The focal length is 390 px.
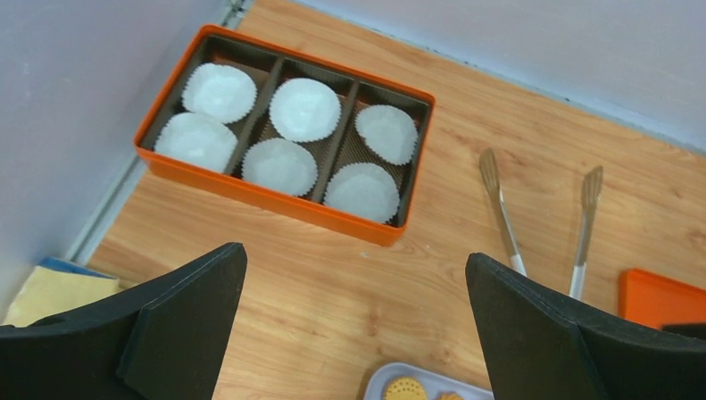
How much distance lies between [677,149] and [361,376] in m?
0.603

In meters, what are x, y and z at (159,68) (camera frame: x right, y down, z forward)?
(-0.256, -0.174, 0.510)

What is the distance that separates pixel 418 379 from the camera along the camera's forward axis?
1.360ft

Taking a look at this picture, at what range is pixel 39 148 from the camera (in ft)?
1.225

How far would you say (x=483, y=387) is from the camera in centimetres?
42.6

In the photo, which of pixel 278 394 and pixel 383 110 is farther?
pixel 383 110

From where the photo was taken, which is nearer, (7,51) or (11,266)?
(7,51)

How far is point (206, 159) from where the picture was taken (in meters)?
0.473

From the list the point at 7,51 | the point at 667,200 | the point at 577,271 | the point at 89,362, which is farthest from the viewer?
the point at 667,200

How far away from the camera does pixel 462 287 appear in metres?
0.468

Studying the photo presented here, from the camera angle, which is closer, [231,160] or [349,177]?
[231,160]

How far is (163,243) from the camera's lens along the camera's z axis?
1.446 feet

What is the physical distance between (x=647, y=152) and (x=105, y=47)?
74.8 cm

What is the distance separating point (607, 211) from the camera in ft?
1.768

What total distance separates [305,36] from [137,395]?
1.923ft

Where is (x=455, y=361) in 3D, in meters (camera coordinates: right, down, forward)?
(0.117, 0.183, 0.433)

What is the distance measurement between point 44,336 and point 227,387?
38.7cm

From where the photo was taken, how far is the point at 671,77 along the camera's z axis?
0.537 meters

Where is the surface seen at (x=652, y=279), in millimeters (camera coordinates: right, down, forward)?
(400, 106, 503)

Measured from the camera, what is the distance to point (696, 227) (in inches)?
21.63

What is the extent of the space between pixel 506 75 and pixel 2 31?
24.06 inches

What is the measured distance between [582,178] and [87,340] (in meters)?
0.623

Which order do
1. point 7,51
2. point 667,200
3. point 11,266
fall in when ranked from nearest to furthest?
point 7,51 → point 11,266 → point 667,200
